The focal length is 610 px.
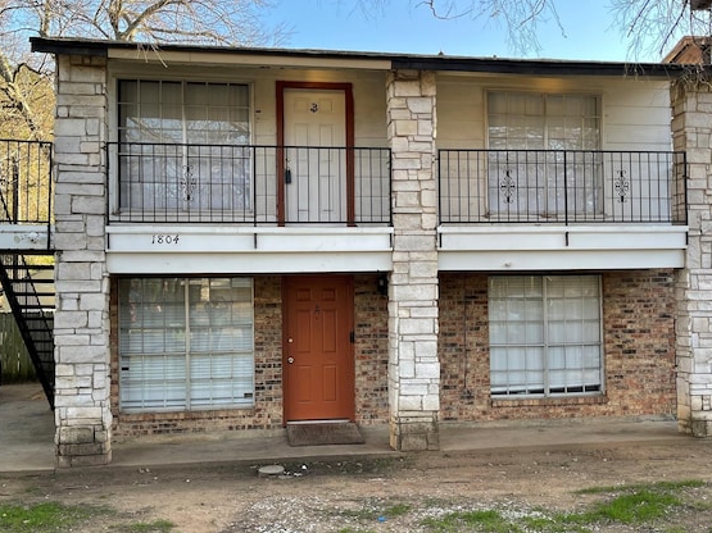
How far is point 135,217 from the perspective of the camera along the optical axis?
8.38 metres

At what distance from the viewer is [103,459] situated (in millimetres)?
7107

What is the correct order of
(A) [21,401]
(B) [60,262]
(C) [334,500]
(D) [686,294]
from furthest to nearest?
(A) [21,401]
(D) [686,294]
(B) [60,262]
(C) [334,500]

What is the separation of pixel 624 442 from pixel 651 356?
6.58ft

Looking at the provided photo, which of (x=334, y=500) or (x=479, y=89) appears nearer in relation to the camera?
(x=334, y=500)

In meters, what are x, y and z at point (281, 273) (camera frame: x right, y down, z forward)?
(-1.00, 0.10, 8.12)

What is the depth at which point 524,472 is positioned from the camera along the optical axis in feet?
23.3

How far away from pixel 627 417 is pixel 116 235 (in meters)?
8.04

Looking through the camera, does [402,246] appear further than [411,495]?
Yes

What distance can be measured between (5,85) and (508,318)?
12.0 meters

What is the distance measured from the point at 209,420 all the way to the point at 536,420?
4.96 meters

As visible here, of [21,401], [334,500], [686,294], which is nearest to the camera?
[334,500]

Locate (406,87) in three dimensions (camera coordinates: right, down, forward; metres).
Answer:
(0.65, -2.33, 7.97)

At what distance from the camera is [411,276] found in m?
7.86

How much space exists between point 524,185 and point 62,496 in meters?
7.48

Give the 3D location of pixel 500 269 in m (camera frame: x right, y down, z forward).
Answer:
(1.93, 0.04, 8.14)

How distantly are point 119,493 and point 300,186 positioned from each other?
473 cm

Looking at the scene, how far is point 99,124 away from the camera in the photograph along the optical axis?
7.31 metres

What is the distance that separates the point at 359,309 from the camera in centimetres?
909

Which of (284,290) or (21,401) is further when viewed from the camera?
(21,401)

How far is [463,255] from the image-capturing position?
26.5 feet

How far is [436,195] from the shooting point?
855cm

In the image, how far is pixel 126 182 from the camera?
8435 mm
